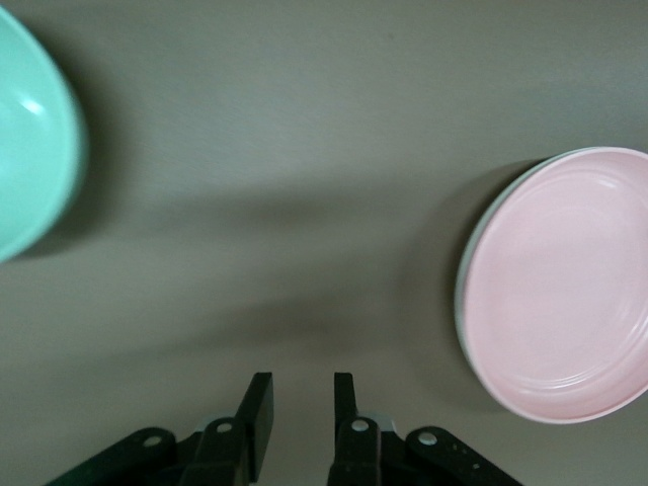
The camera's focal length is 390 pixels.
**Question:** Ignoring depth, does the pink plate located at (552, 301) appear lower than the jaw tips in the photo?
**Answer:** no

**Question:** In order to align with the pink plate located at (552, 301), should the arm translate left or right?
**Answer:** right

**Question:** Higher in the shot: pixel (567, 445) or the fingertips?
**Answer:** the fingertips

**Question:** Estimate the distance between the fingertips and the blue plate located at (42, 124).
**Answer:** 20.5 centimeters

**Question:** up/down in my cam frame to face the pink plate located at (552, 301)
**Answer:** up

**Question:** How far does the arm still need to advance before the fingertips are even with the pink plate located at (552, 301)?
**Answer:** 12.8 centimeters

